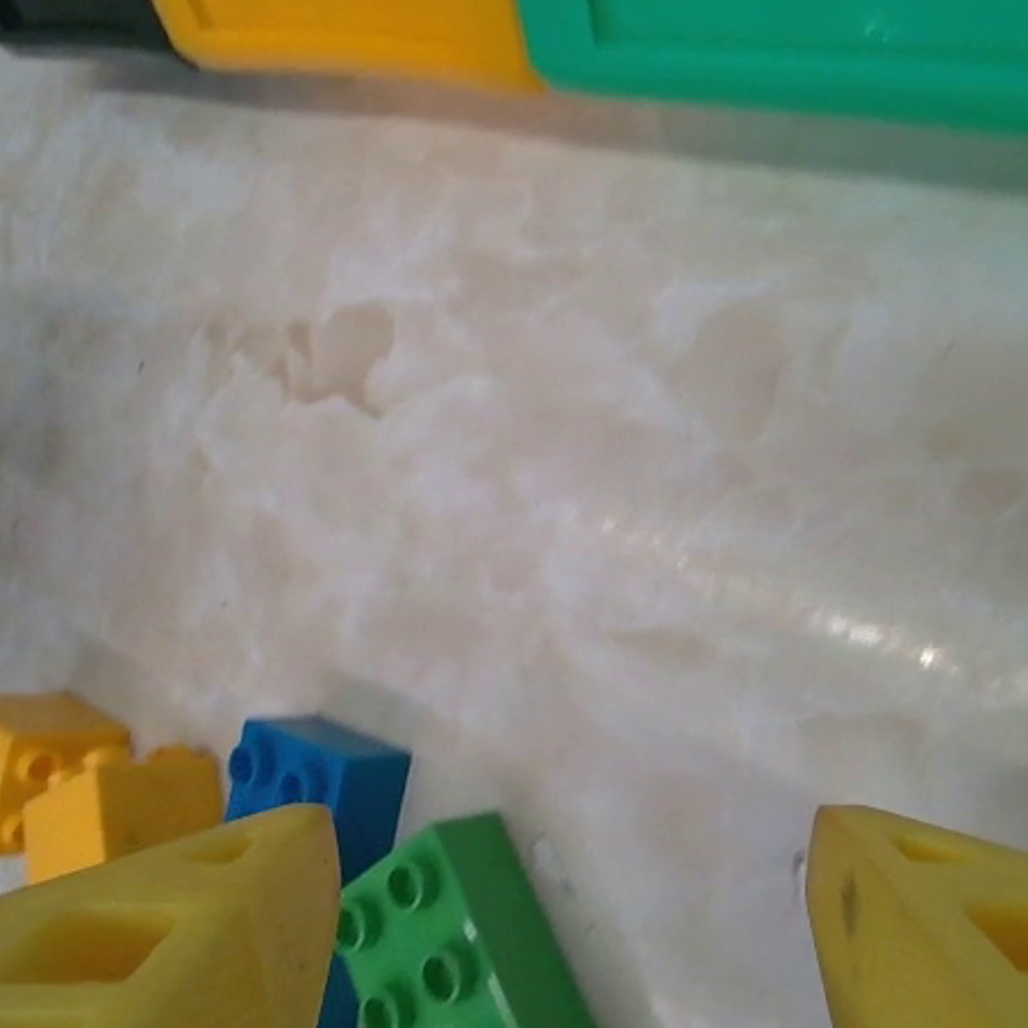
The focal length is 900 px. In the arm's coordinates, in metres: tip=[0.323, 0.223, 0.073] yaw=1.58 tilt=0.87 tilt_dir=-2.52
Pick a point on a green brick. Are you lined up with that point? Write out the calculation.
Green brick: pixel (458, 938)
Where the gripper would land if lowered vertically: (791, 802)
Error right in the image ≈ -0.053 m
Error up in the image ≈ -0.023 m
Image right, in the arm's axes = (cos(yaw), sin(yaw)) = (cos(1.58), sin(1.58)) = (-0.009, 1.000)
Image up, in the arm's axes = (-sin(yaw), cos(yaw)) = (-1.000, -0.009)
Move = error right · image right + error up · image up = -0.053 · (-0.009, 1.000) + (-0.023) · (-1.000, -0.009) = (0.023, -0.053) m
Target = tip + move = (0.323, 0.223) + (0.023, -0.053) = (0.346, 0.170) m
Distance to move = √(0.023² + (-0.053)²) = 0.058 m
Lined up (within 0.02 m)? 0.058 ≥ 0.02, so no
